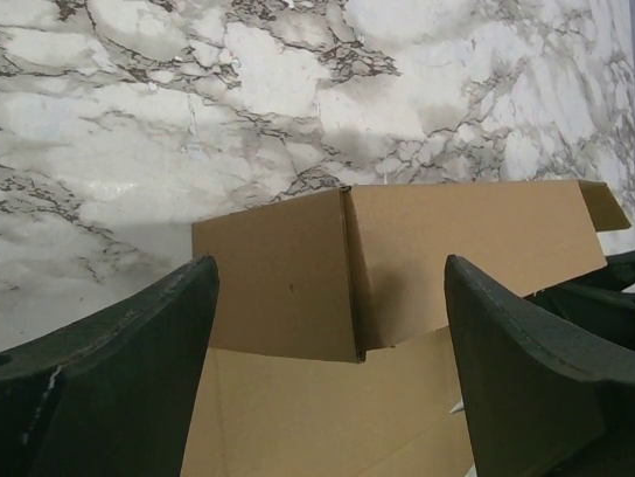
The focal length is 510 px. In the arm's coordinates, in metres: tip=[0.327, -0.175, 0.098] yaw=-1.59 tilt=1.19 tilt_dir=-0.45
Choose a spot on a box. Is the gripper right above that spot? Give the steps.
Box: at (329, 389)
Going straight down, the gripper lands at: (329, 266)
Error right in the picture ≈ 0.084 m
Error up in the picture ≈ -0.061 m
Picture right, in the arm's axes = (cos(yaw), sin(yaw)) = (cos(-1.59), sin(-1.59)) = (-0.019, -1.000)
Picture up, in the arm's axes = (-sin(yaw), cos(yaw)) = (1.000, -0.019)
Move = error right · picture right + error up · picture up = 0.084 · (-0.019, -1.000) + (-0.061) · (1.000, -0.019) = (-0.063, -0.083) m
New position = tip + move = (0.327, -0.175) + (-0.063, -0.083) = (0.264, -0.258) m
Length of the move = √((-0.063)² + (-0.083)²) = 0.104 m
Lined up (within 0.02 m)? 0.104 ≥ 0.02, so no
